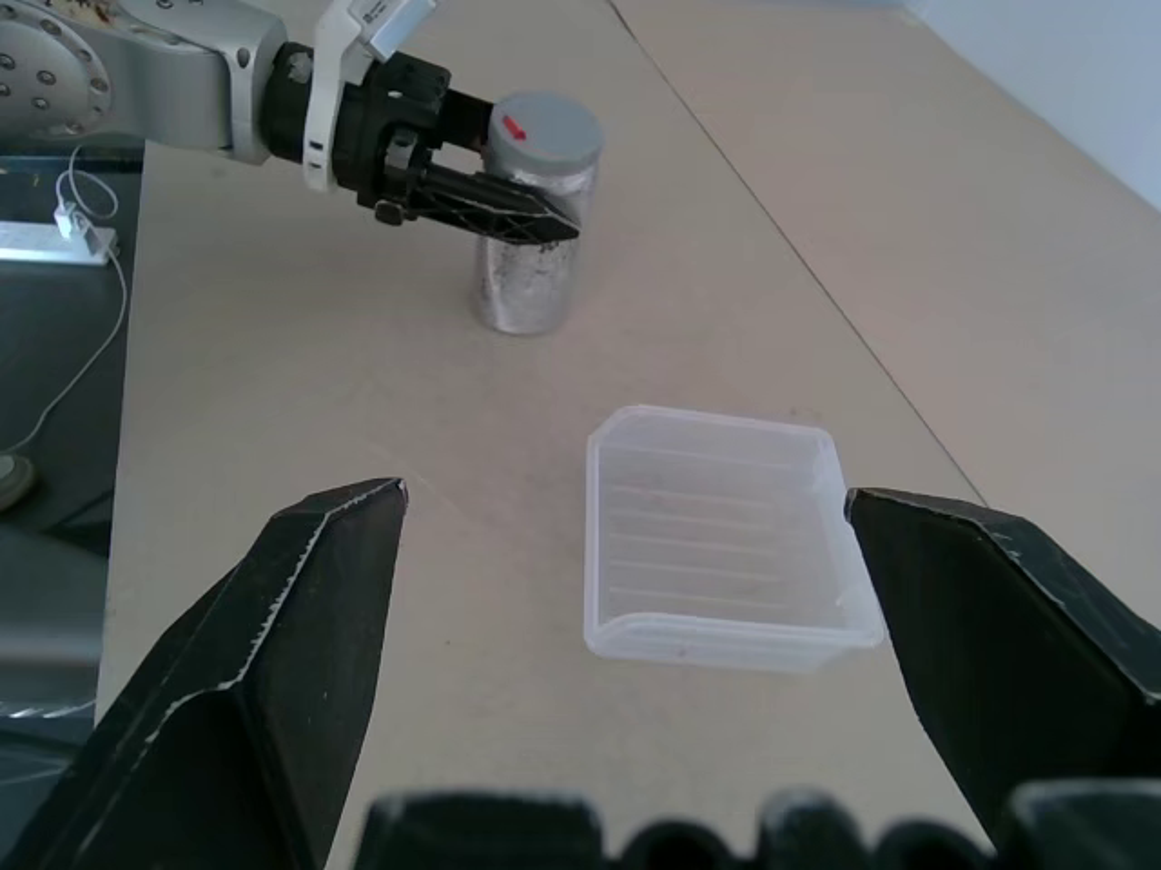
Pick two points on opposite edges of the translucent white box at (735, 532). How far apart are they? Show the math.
True span ≈ 11.6 cm
Opposite edges: (733, 667), (738, 418)
Apparent span = √((738 - 733)² + (667 - 418)²) = 249 px
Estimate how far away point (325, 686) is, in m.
0.072
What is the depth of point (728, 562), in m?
0.319
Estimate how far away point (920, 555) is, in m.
0.086
